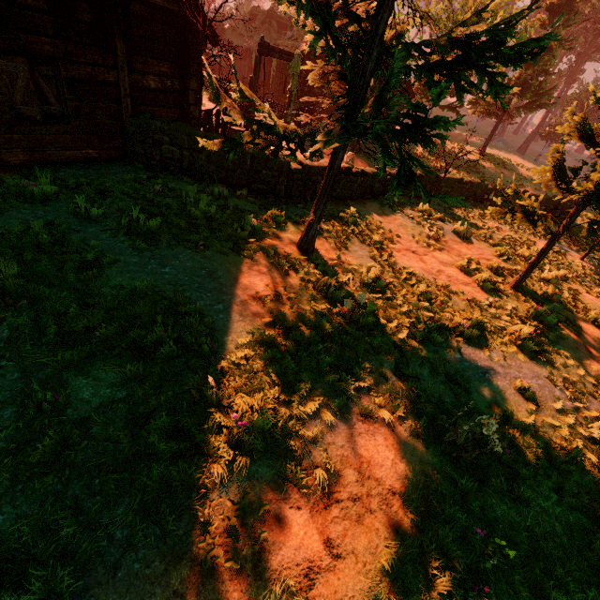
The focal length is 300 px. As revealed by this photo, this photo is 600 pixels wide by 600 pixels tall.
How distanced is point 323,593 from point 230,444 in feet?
5.35

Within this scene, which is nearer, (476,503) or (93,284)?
(476,503)

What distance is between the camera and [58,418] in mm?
3111

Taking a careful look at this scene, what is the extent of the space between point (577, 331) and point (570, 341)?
0.65 meters

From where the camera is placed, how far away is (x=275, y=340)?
4.77 meters

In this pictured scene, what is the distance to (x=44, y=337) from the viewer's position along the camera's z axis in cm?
368

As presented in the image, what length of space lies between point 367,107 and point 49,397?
4.81 meters

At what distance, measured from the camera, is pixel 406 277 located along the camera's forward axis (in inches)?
298

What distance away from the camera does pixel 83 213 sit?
229 inches

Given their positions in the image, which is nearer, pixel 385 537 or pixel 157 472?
pixel 157 472

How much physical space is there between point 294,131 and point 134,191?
4594mm

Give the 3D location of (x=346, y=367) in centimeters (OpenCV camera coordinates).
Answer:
(75, 110, 485)

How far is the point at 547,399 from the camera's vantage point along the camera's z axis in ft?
18.5

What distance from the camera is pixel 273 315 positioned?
17.4ft

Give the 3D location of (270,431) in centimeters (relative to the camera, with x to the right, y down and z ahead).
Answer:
(-36, 162, 369)

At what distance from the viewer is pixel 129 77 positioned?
7719 mm

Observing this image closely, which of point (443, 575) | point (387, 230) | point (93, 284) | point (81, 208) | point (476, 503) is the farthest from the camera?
point (387, 230)

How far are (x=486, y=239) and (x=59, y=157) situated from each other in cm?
1423

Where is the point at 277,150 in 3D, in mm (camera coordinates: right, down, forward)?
(-357, -2420, 4855)

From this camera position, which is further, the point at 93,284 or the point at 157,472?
the point at 93,284

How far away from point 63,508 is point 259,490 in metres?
1.76

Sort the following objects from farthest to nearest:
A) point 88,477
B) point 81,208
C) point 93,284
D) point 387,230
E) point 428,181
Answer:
1. point 428,181
2. point 387,230
3. point 81,208
4. point 93,284
5. point 88,477

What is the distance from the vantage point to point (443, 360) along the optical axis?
5.65 metres
